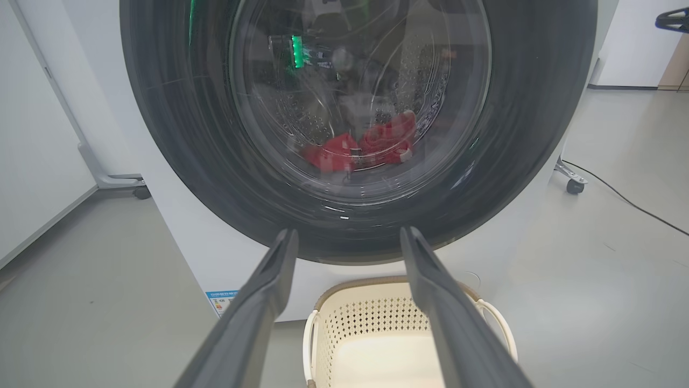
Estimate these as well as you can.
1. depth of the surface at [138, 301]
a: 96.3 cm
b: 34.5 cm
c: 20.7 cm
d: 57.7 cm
d
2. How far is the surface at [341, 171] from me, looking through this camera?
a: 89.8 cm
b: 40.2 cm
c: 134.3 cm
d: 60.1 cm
b
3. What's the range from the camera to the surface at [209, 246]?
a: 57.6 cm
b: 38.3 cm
b
